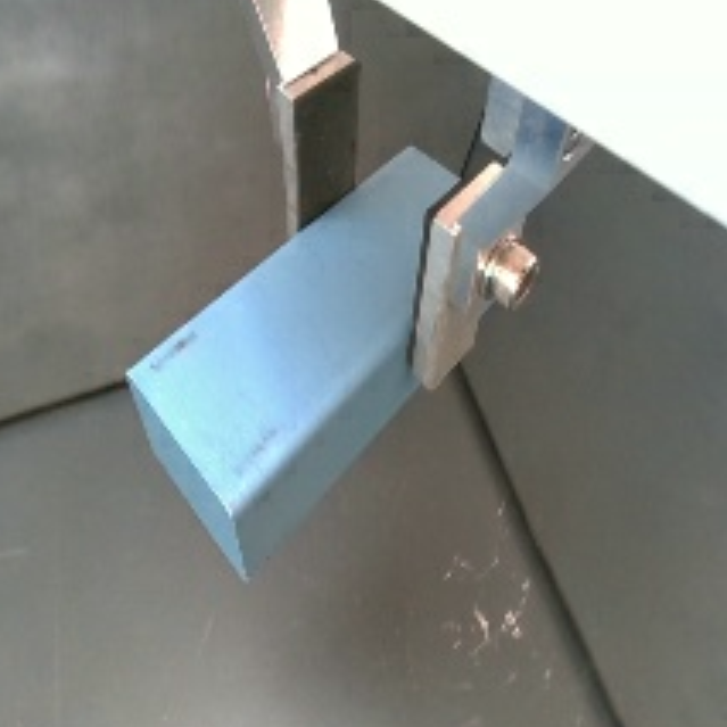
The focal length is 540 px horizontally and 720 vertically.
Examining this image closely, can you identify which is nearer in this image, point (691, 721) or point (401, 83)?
point (691, 721)

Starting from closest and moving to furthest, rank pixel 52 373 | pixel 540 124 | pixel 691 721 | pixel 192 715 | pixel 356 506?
pixel 540 124
pixel 691 721
pixel 192 715
pixel 356 506
pixel 52 373

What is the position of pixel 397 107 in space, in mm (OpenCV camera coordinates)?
(22, -126, 357)

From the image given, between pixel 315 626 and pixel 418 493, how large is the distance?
0.266 feet

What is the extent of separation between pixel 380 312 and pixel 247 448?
0.04 m

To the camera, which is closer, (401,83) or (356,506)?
(356,506)

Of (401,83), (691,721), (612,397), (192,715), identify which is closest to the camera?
(691,721)

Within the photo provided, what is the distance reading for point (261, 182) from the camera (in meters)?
0.34

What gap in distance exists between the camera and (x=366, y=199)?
161 mm

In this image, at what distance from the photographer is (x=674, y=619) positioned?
235 mm

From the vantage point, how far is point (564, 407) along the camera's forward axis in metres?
0.29

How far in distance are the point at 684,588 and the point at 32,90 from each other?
1.276ft

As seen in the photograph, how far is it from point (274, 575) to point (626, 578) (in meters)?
0.17

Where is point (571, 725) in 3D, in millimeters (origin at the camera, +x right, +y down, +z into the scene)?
(98, 127, 247)

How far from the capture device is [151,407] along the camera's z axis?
0.12 metres

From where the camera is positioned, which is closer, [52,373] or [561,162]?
[561,162]

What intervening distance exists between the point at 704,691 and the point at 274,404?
0.701 ft

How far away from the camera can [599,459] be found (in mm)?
271

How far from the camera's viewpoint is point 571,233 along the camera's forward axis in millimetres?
308

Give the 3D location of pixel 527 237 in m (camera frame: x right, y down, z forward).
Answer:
(0.098, -0.057, 0.327)

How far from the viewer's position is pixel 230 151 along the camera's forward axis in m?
0.33

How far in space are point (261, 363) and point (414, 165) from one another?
76 millimetres

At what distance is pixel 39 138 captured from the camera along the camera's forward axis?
0.31 m
